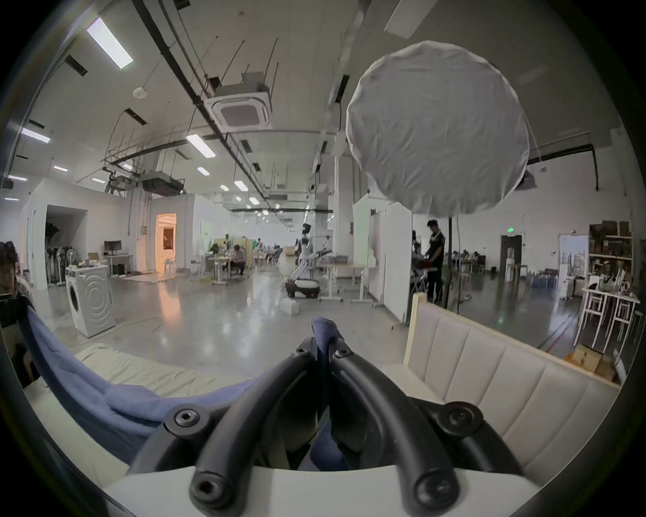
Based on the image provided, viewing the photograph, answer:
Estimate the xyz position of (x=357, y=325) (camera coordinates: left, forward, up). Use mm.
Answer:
(-475, 2491, -918)

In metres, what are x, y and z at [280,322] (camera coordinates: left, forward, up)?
(0.608, 2.551, -0.895)

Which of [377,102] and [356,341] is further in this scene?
[356,341]

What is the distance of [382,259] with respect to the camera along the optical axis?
131.55 inches

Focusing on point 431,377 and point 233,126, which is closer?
point 431,377

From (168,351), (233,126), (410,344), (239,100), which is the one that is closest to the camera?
(410,344)

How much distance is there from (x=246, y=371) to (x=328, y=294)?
9.291 ft

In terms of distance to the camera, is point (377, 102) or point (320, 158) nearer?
point (377, 102)

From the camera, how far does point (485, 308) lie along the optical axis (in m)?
3.034

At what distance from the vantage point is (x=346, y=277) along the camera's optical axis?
18.770 feet

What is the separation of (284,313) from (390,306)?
5.583 feet

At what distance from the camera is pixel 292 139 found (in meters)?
6.039

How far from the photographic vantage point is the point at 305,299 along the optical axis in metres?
3.745

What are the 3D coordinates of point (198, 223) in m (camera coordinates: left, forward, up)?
(4.575, 5.958, 1.284)

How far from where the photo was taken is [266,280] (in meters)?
5.489

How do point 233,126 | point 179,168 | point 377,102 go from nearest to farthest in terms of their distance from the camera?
point 377,102 < point 233,126 < point 179,168

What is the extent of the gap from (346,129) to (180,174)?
783.5 centimetres

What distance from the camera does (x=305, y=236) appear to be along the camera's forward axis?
3.878 m

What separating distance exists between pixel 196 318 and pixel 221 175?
648.6 cm

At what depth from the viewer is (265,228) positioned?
7.120 m

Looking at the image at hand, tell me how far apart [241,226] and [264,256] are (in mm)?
1592

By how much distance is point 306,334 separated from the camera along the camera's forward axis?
2.194 m

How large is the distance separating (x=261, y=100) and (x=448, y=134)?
109.93 inches
